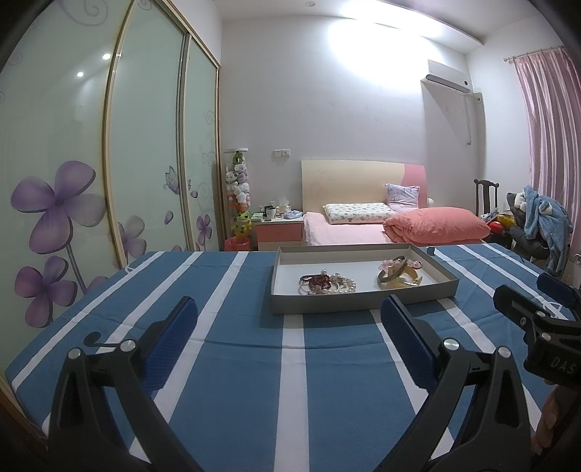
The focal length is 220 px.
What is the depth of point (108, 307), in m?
0.30
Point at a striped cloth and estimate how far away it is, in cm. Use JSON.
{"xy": [261, 390], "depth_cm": 18.8}
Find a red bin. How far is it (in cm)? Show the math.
Pixel: (236, 243)
Opposite edges: (224, 244), (250, 244)
Apparent size = 250 - 224 = 26 px
Real size ≈ 24.8 cm
Depth = focal length * real size / apparent size = 220 * 24.8 / 26 = 209.8 cm
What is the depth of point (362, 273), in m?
0.43
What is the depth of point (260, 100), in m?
2.09
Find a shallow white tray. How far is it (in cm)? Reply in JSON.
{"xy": [360, 261], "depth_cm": 49.1}
